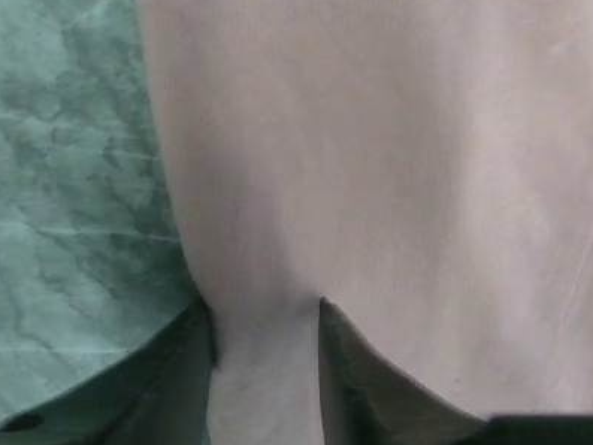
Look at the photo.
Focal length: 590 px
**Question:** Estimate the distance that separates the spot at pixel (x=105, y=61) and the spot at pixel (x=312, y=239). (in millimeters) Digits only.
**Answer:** 61

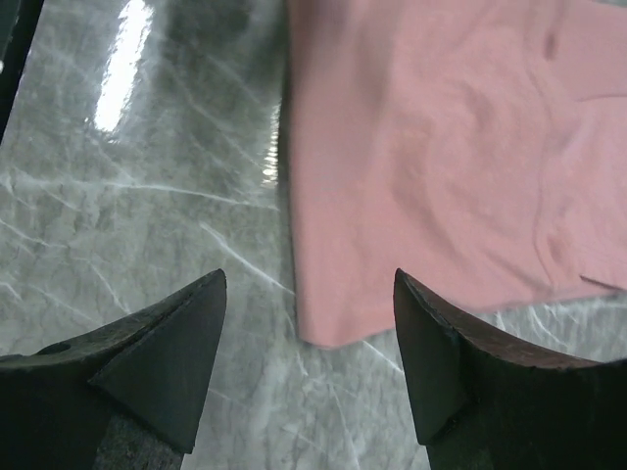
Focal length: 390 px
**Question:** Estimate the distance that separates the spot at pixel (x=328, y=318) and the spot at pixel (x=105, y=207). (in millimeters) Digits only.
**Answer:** 141

